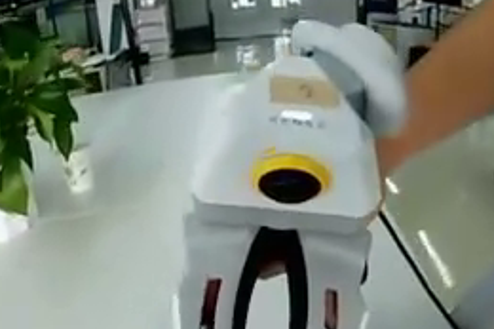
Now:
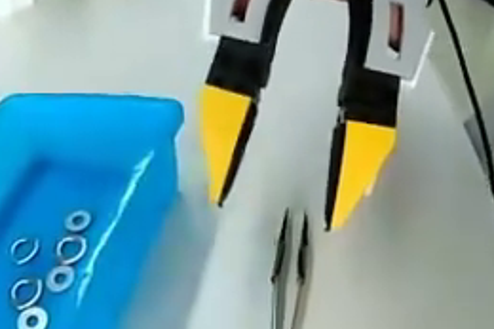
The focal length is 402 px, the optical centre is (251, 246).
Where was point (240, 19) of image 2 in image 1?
moved
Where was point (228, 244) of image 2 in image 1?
out of view
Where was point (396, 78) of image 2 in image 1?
moved
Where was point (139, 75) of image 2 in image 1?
out of view
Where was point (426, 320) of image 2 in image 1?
out of view
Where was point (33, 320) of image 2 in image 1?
out of view
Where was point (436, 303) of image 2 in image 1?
out of view
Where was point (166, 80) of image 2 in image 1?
out of view
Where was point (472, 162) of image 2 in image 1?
out of view
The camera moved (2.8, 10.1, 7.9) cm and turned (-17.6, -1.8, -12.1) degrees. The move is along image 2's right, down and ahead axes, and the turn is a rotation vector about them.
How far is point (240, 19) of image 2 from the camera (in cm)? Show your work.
Same point in image 1: it moved, so can't triangulate
Estimated depth ≈ 14.2 cm
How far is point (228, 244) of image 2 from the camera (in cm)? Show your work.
Same point in image 1: out of view, so can't triangulate
Estimated depth ≈ 20.6 cm
